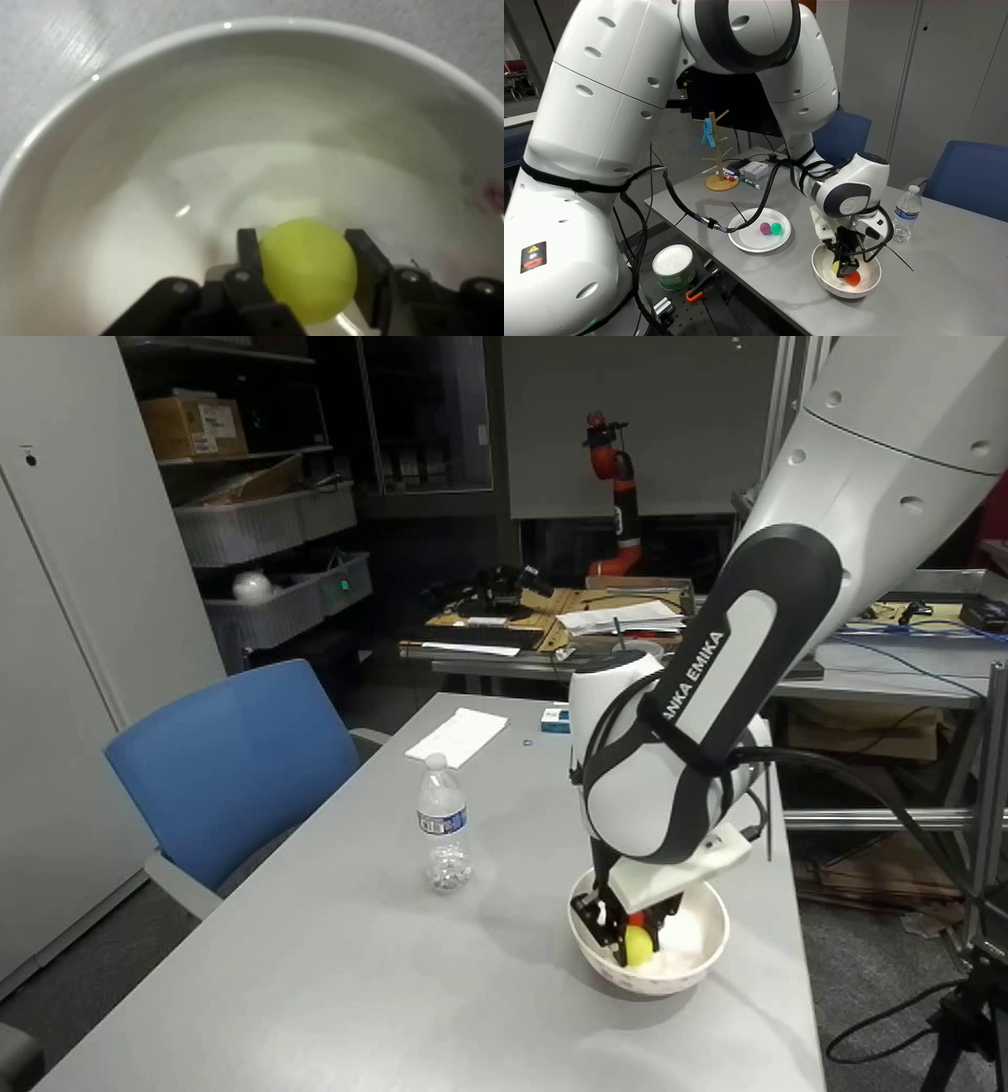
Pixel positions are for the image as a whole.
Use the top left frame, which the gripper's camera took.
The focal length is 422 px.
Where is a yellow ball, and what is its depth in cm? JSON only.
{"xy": [308, 275], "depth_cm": 14.5}
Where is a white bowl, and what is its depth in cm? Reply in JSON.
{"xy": [277, 26], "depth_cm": 10.1}
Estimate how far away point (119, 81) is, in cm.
11.9
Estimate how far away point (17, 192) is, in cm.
12.3
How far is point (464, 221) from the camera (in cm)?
14.2
